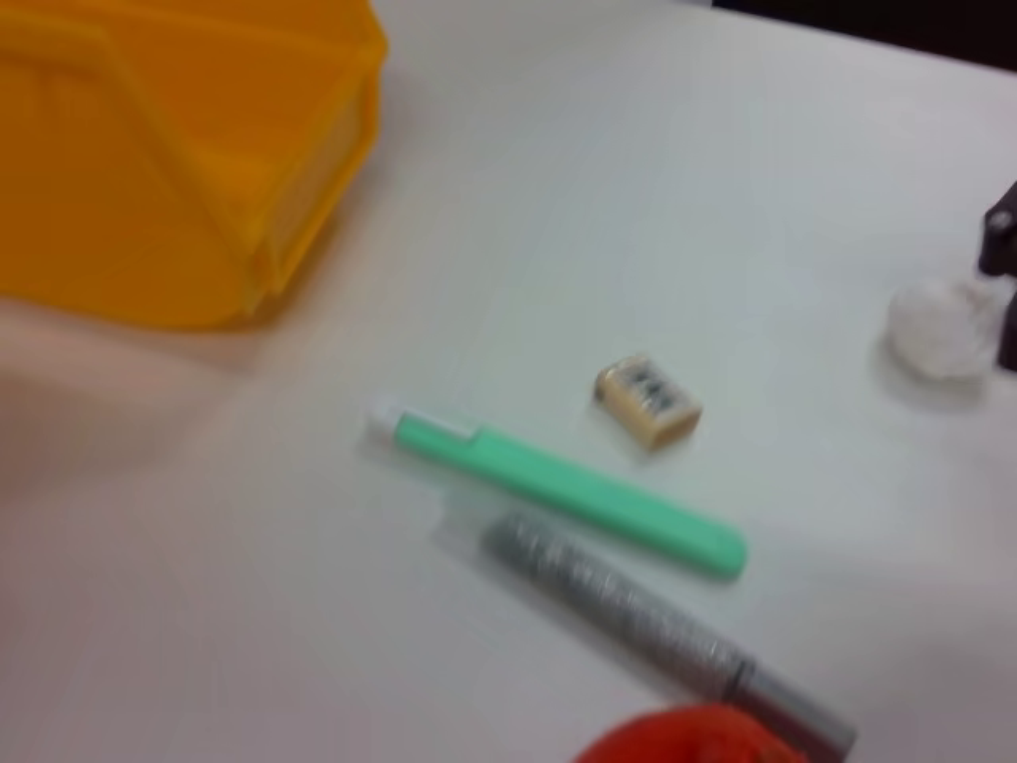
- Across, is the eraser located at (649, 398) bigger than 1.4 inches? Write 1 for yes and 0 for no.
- 0
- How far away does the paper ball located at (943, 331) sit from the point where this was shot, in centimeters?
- 36.0 centimeters
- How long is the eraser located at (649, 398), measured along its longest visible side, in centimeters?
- 3.5 centimeters
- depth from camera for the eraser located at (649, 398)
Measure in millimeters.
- 330 millimeters
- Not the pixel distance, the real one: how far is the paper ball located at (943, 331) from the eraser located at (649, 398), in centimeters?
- 11.9 centimeters
